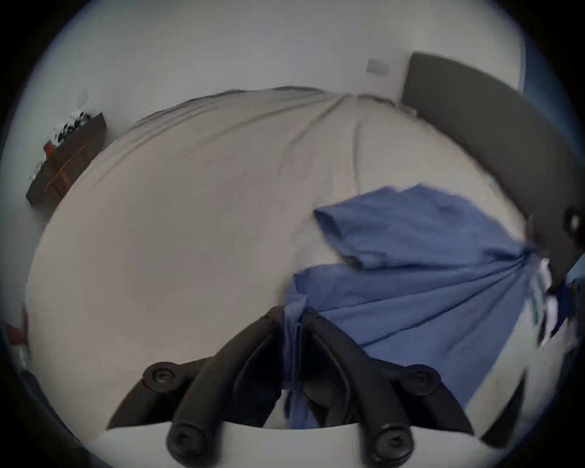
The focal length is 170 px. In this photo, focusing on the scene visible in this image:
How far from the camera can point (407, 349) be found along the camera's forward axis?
107 mm

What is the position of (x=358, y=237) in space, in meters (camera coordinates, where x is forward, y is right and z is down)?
(0.179, 0.071, 0.003)

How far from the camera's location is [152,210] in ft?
0.69

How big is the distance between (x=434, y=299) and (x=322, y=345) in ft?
0.49

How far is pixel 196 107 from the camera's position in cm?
64.1

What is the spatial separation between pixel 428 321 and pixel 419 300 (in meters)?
0.03

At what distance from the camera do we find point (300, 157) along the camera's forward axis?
0.955ft

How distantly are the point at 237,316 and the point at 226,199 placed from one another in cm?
15.4

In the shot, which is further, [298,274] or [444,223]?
[444,223]

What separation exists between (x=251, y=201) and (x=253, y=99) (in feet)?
2.42

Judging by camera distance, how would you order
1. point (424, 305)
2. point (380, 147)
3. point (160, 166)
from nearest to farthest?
point (424, 305) < point (160, 166) < point (380, 147)

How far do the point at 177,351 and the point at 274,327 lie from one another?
0.382 feet

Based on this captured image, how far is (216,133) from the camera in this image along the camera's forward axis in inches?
14.57

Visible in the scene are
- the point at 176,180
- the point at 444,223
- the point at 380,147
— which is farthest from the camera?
the point at 380,147

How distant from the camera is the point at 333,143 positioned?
1.116ft

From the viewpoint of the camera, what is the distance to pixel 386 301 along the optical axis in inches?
5.23

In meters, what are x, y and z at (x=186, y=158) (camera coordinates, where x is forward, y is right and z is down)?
(0.299, -0.224, -0.161)

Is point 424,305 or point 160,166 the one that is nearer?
point 424,305

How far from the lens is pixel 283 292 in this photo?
15.3cm

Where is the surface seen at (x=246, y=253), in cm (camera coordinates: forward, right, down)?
(17.5, -4.8, 2.0)

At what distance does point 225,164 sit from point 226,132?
181 millimetres

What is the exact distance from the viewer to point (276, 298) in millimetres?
149

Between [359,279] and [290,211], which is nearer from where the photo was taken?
[359,279]
